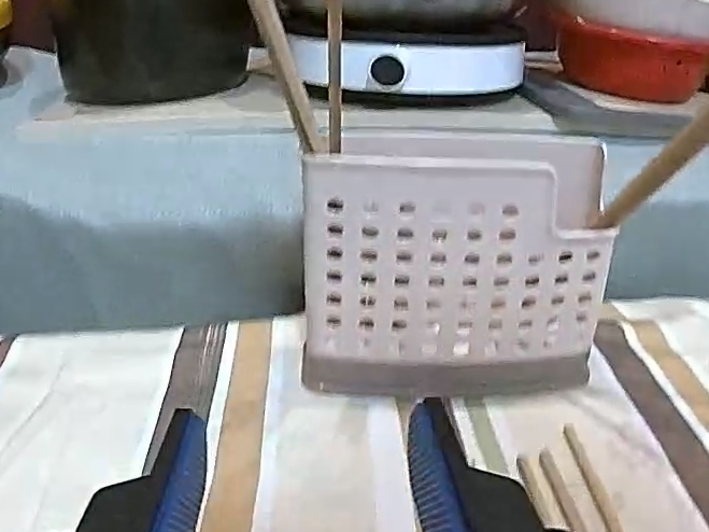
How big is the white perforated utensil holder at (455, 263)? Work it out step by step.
Real size ≈ 15.8 cm
Edge pixels: (458, 396), (460, 135)
Size in pixels = √((460 - 458)² + (396 - 135)²) = 261 px
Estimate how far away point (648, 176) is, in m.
0.316
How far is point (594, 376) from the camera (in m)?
0.403
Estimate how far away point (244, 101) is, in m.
0.634
